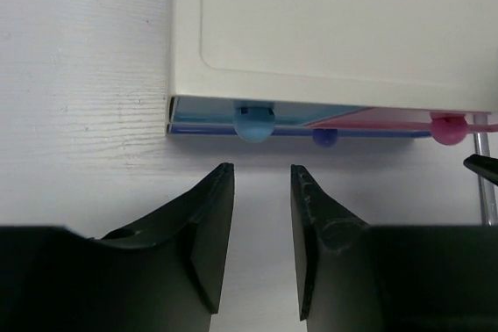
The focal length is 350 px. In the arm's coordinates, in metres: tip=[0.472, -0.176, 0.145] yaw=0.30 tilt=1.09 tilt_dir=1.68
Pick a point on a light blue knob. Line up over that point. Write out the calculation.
Light blue knob: at (254, 122)
Where the gripper would land: (211, 179)
Gap right in the image ≈ -0.004 m
Gap up in the image ≈ 0.021 m
Image right, in the arm's axes = (cos(yaw), sin(yaw)) = (cos(0.30), sin(0.30)) = (0.955, 0.296)
Image up, in the arm's axes = (-sin(yaw), cos(yaw)) = (-0.296, 0.955)
Move = gap right * image right + gap up * image up = -0.004 * (0.955, 0.296) + 0.021 * (-0.296, 0.955) = (-0.010, 0.019) m
New position = tip + move = (0.472, -0.176) + (-0.010, 0.019) = (0.462, -0.157) m
Length of the move = sqrt((-0.010)^2 + 0.019^2) = 0.021 m
Lined up already (within 0.02 m)? 0.021 >= 0.02, so no
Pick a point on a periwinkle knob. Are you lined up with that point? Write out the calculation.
Periwinkle knob: at (324, 136)
Where the gripper would land: (211, 179)
Gap right in the image ≈ 0.072 m
Gap up in the image ≈ 0.030 m
Image right, in the arm's axes = (cos(yaw), sin(yaw)) = (cos(0.30), sin(0.30)) = (0.955, 0.296)
Image up, in the arm's axes = (-sin(yaw), cos(yaw)) = (-0.296, 0.955)
Move = gap right * image right + gap up * image up = 0.072 * (0.955, 0.296) + 0.030 * (-0.296, 0.955) = (0.060, 0.050) m
New position = tip + move = (0.472, -0.176) + (0.060, 0.050) = (0.532, -0.126) m
Length of the move = sqrt(0.060^2 + 0.050^2) = 0.078 m
Lined up (within 0.02 m)? 0.078 >= 0.02, so no
